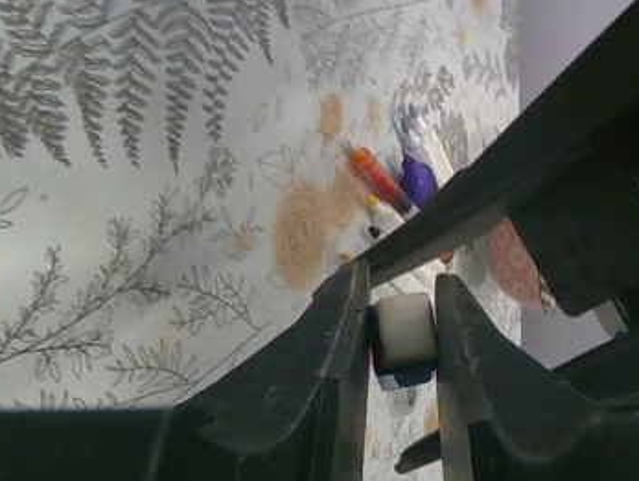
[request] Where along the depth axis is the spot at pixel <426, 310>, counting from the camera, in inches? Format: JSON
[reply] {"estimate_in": 5.0}
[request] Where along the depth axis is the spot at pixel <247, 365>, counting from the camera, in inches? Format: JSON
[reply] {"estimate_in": 3.8}
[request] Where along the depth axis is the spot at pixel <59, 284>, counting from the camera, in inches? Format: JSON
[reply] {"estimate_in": 7.9}
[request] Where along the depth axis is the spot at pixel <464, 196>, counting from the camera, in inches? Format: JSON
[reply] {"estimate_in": 7.2}
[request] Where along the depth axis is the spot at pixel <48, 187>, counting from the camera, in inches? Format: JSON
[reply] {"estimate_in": 7.7}
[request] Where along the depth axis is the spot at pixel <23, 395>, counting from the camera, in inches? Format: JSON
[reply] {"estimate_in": 7.7}
